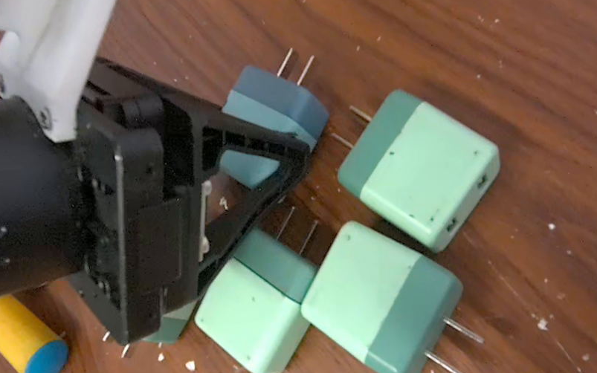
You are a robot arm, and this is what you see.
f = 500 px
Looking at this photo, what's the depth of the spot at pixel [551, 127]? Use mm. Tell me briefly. The spot at pixel [551, 127] appears at a camera distance of 207 mm.
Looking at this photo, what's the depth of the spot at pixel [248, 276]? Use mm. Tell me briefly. The spot at pixel [248, 276] appears at a camera distance of 209 mm.
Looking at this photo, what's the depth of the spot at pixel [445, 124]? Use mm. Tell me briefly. The spot at pixel [445, 124] appears at a camera distance of 195 mm.
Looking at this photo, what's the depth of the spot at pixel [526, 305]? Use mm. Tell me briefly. The spot at pixel [526, 305] appears at a camera distance of 190 mm.
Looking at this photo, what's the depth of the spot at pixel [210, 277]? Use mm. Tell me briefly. The spot at pixel [210, 277] appears at a camera distance of 190 mm.
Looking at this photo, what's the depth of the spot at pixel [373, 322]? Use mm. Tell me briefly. The spot at pixel [373, 322] appears at a camera distance of 182 mm.
